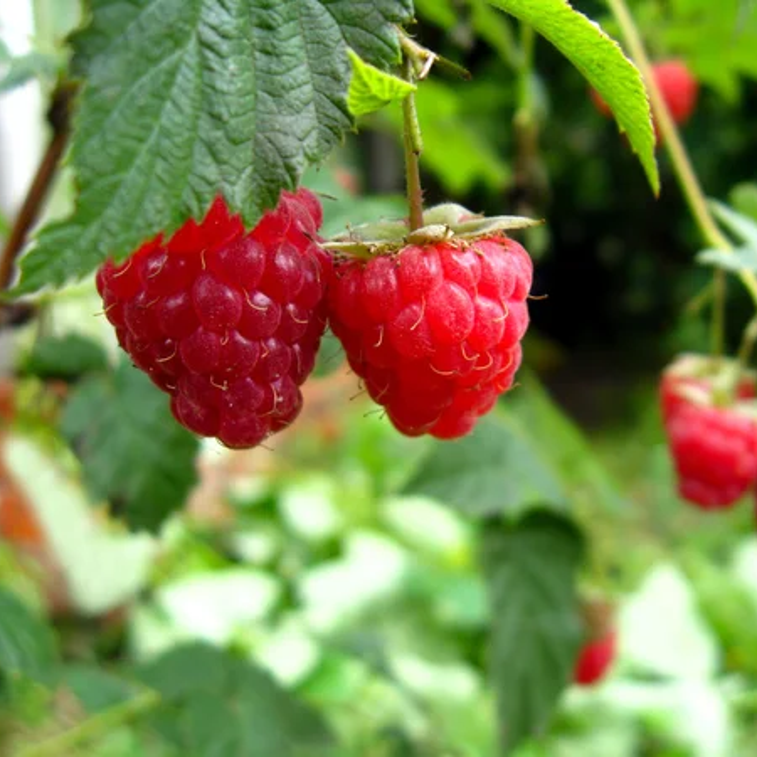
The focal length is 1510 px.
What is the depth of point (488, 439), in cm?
27.7
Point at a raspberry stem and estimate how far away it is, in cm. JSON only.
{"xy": [412, 150], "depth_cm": 14.0}
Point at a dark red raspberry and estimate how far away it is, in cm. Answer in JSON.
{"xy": [227, 318], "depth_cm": 14.2}
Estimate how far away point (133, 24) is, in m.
0.130
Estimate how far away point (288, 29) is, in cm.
13.4
